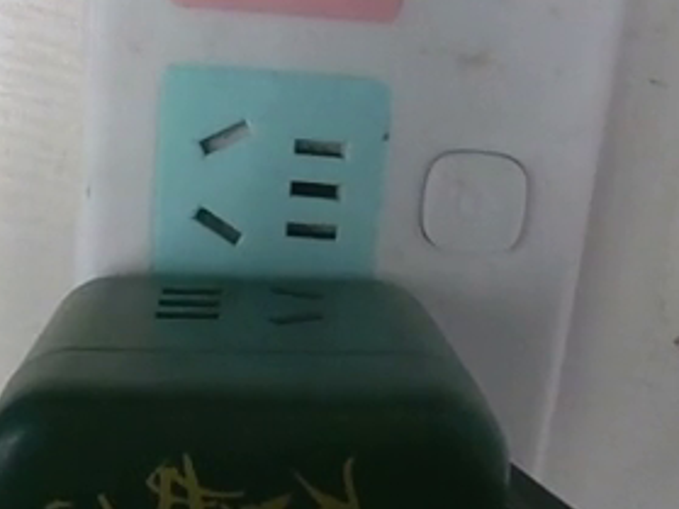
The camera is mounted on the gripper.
- Let me check the distance from the surface at (139, 74) to the surface at (237, 368).
A. 3.6 cm
B. 5.7 cm
C. 2.3 cm
D. 9.0 cm
- B
- Let me check the distance from the surface at (23, 507) to the surface at (400, 420).
A. 4.0 cm
B. 2.8 cm
- A
- Let me check the distance from the surface at (543, 349) to the surface at (604, 398).
A. 1.1 cm
B. 0.6 cm
C. 2.0 cm
D. 3.7 cm
- D
- Estimate the distance between the camera and the surface at (23, 507).
A. 2.3 cm
B. 22.0 cm
C. 10.4 cm
D. 4.9 cm
- C
- Tell me how far into the scene the surface at (152, 417) sits, measured from the camera.
A. 29.8 cm
B. 17.7 cm
C. 10.5 cm
D. 6.2 cm
- C
- camera to the surface at (139, 74) distance pls
A. 15.2 cm
B. 23.8 cm
C. 37.4 cm
D. 9.7 cm
- A
- Could you estimate how far the surface at (543, 349) is from the camera?
A. 16.9 cm
B. 3.7 cm
C. 1.7 cm
D. 7.9 cm
- A
- I'd like the distance from the camera to the surface at (604, 398).
A. 19.9 cm
B. 5.3 cm
C. 2.7 cm
D. 10.3 cm
- A
